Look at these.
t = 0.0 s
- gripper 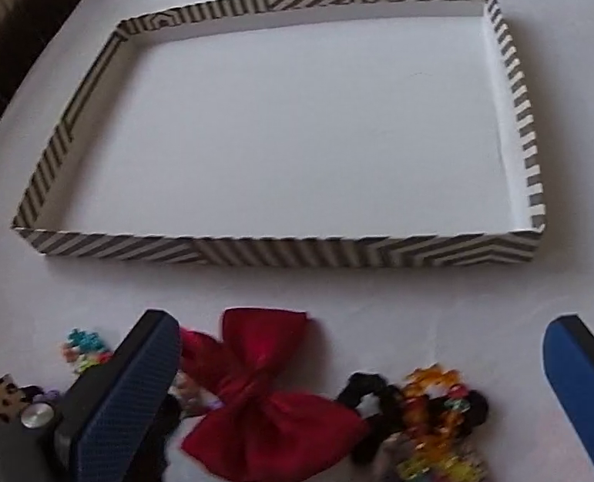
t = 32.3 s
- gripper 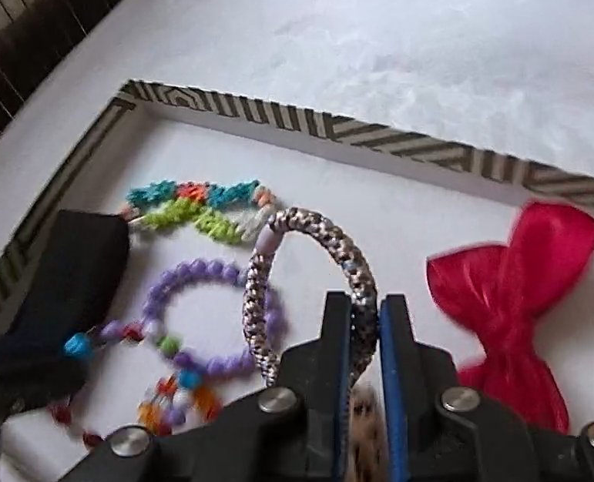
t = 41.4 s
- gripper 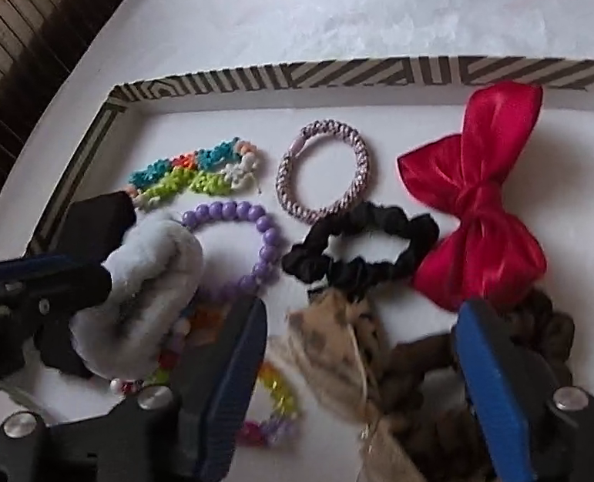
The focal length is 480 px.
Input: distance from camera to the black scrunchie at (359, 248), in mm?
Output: 226 mm
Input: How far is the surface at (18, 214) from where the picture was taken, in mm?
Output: 355 mm
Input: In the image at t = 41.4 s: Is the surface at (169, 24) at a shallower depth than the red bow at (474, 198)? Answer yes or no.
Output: no
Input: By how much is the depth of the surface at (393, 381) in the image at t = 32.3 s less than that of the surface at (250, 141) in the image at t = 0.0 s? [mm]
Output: 224 mm
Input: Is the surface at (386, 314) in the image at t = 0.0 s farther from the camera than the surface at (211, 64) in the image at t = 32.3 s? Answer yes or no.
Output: no
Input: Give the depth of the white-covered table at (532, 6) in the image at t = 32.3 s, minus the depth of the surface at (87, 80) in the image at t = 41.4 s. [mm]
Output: -168 mm
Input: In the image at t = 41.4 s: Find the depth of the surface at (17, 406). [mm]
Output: 266 mm
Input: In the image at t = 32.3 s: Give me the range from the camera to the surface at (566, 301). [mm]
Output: 189 mm
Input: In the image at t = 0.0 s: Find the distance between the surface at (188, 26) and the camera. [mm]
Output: 384 mm
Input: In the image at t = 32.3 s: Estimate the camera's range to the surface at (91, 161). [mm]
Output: 277 mm
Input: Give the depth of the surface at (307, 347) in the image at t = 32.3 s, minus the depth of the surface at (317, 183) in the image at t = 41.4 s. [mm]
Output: -147 mm
